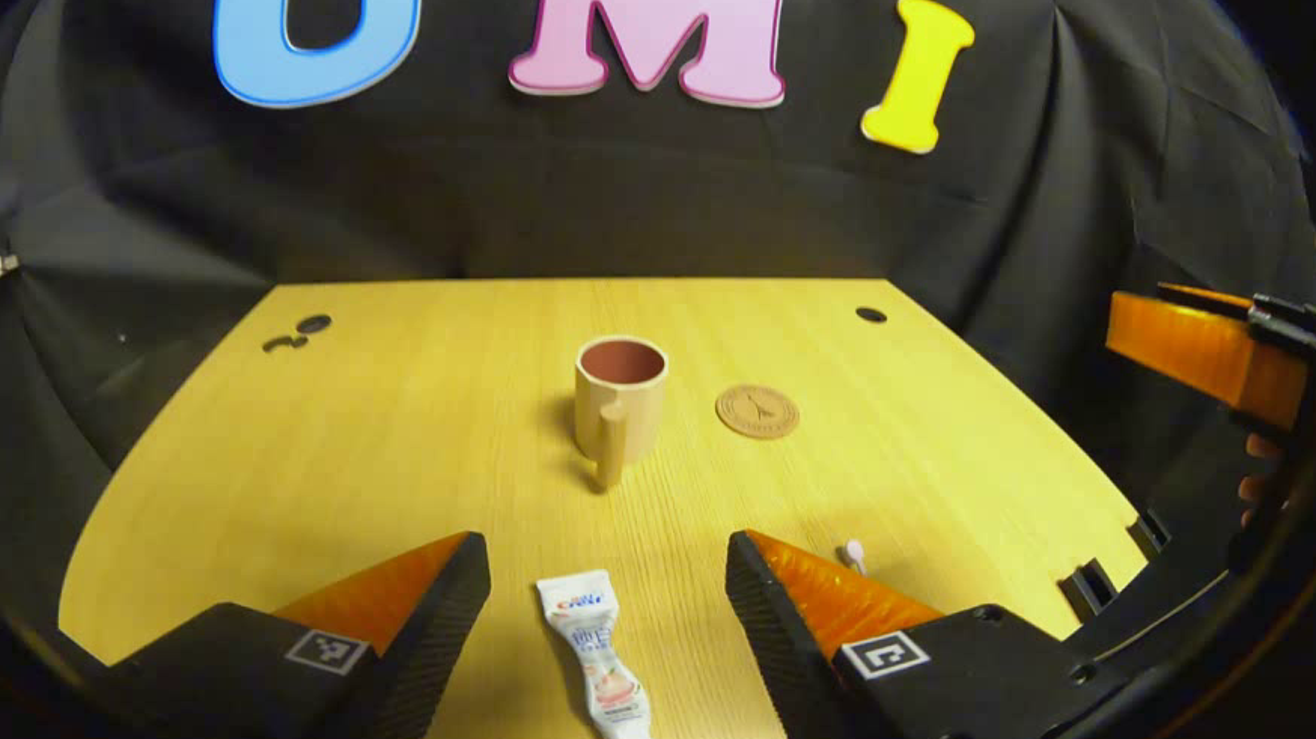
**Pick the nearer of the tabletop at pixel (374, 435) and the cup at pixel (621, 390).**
The cup

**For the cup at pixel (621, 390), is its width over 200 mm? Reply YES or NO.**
NO

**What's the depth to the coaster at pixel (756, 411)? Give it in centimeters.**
Approximately 49.2 cm

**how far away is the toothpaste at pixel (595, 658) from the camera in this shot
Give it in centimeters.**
Approximately 22.8 cm

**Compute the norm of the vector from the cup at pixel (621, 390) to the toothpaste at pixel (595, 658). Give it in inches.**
Approximately 8.7 in

